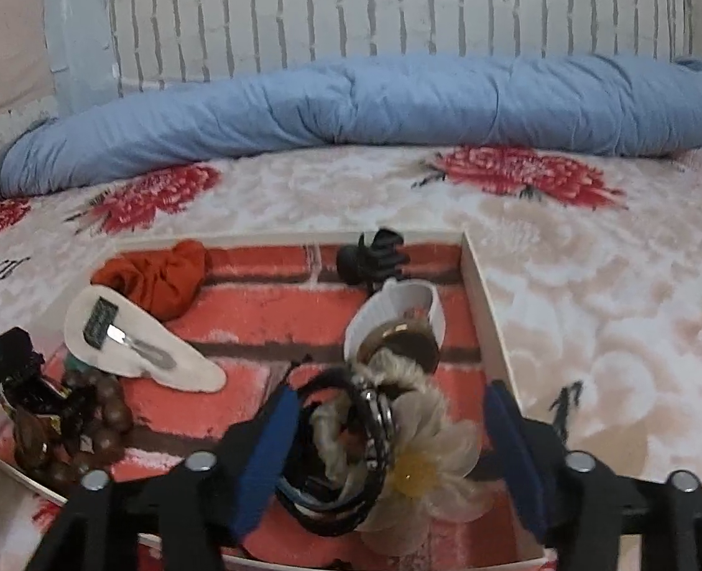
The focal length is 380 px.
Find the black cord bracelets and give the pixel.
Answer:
[344,450]

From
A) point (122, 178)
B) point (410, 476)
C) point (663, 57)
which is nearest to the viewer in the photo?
point (410, 476)

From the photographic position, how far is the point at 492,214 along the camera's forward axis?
35.9 cm

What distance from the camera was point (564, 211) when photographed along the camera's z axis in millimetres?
352

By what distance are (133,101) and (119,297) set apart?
739 millimetres

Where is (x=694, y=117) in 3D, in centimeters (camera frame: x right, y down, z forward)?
(63.3, -32.2, 44.4)

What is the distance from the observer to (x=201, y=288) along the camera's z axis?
301 mm

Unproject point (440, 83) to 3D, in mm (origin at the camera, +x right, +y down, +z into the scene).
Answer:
(148, -350, 584)

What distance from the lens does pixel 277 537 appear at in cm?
13.7

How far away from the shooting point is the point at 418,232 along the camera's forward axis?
28.8 cm

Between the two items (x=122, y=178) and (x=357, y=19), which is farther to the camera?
(x=357, y=19)

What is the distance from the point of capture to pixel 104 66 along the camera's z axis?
903mm

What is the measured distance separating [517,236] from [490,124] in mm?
333

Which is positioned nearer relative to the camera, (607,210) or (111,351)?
(111,351)

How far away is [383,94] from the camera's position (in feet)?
1.917

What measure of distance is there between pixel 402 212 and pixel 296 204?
0.415 feet

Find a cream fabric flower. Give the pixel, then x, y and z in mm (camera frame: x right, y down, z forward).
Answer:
(424, 468), at (28, 72, 136)

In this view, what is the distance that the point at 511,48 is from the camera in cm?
83.8

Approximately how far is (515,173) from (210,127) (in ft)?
1.698
